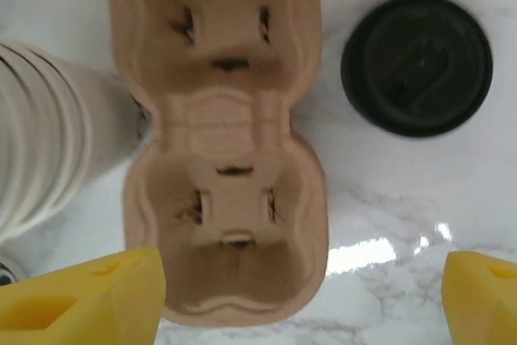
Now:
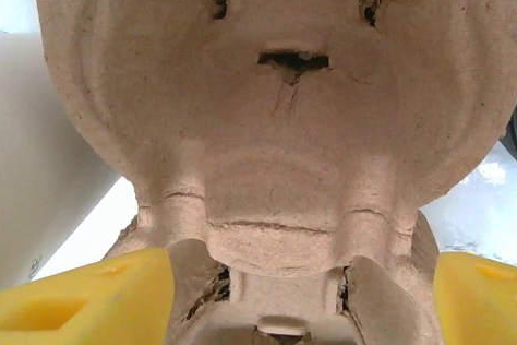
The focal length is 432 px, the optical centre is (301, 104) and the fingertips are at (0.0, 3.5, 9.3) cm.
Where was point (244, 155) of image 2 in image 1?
[206, 93]
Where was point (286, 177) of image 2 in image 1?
[226, 99]
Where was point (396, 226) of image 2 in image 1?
[281, 120]
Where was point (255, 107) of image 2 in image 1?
[210, 80]
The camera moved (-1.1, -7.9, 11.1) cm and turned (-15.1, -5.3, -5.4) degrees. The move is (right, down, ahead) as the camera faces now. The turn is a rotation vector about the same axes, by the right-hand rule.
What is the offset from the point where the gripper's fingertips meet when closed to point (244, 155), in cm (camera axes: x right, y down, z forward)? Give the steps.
Same point in image 1: (206, 93)
Lens distortion: small
Without the rotation = (206, 93) rotated by (15.1, 5.3, 5.4) degrees = (251, -31)
Parallax in y = -31 - 155 = -186 px
Pixels from centre = -31 - 104 = -135 px
Depth = (focal length · move down - pixels from centre · move ahead) / parallax = (432 · (-7.9) - (-135) · 11.1) / (-186) = (-3412.8 - (-1498.5)) / (-186) = -1914.3 / (-186) = 10.3 cm
Right of the camera = (x - centre x) · depth / focal length = (244 - 301) · 10.3 / 432 = -1.4 cm
Down from the camera = (y - centre y) · depth / focal length = (155 - 104) · 10.3 / 432 = 1.2 cm
From the fingertips = (right, down, depth) - fingertips = (-1.4, 1.2, 10.3) - (0.0, 3.5, 9.3) = (-1.4, -2.3, 1.0) cm
If I closed now, would that point be between the fingertips? no
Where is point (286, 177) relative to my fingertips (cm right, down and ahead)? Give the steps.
Same point in image 1: (226, 99)
Lens distortion: small
Without the rotation = (226, 99) rotated by (15.1, 5.3, 5.4) degrees = (271, -23)
Parallax in y = -23 - 177 = -200 px
Pixels from centre = -23 - 104 = -127 px
Depth = (focal length · move down - pixels from centre · move ahead) / parallax = (432 · (-7.9) - (-127) · 11.1) / (-200) = (-3412.8 - (-1409.7)) / (-200) = -2003.1 / (-200) = 10.0 cm
Right of the camera = (x - centre x) · depth / focal length = (286 - 301) · 10.0 / 432 = -0.3 cm
Down from the camera = (y - centre y) · depth / focal length = (177 - 104) · 10.0 / 432 = 1.7 cm
From the fingertips = (right, down, depth) - fingertips = (-0.3, 1.7, 10.0) - (0.0, 3.5, 9.3) = (-0.3, -1.8, 0.7) cm
If I closed now, would that point be between the fingertips? maybe
